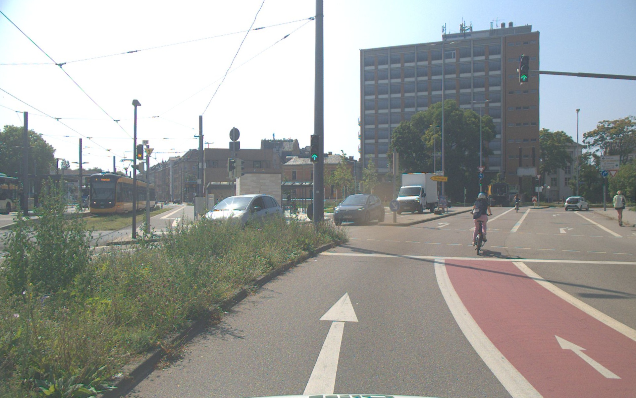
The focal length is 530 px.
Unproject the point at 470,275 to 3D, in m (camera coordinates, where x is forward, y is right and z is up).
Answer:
(10.53, 2.90, -1.49)

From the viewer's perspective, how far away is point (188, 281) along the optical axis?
6.16 metres

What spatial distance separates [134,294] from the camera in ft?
21.3

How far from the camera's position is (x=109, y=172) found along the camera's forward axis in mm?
45360

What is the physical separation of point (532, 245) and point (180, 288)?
45.4ft

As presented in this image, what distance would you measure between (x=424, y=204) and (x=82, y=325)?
135 ft

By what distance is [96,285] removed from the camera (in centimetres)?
690

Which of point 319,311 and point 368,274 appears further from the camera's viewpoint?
point 368,274

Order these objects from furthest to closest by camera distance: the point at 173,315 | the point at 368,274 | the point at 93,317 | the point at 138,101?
the point at 138,101 → the point at 368,274 → the point at 173,315 → the point at 93,317

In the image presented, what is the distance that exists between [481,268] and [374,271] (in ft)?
7.69

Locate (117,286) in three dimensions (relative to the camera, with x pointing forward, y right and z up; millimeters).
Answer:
(7087, -2733, -1139)

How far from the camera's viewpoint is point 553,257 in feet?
45.5

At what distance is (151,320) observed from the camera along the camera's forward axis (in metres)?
5.39

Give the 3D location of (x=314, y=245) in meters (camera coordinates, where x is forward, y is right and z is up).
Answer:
(14.07, -0.24, -1.26)

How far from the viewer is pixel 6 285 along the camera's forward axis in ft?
20.4

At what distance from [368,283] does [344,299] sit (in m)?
1.53

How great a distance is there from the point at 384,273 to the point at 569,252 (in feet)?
23.9

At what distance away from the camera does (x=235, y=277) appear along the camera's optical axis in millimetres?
8206

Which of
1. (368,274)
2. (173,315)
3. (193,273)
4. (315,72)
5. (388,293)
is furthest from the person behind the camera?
(315,72)

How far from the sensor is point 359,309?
7.19m

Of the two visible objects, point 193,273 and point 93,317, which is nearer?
point 93,317

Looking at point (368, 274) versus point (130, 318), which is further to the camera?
point (368, 274)

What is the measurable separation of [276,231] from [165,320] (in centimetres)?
751
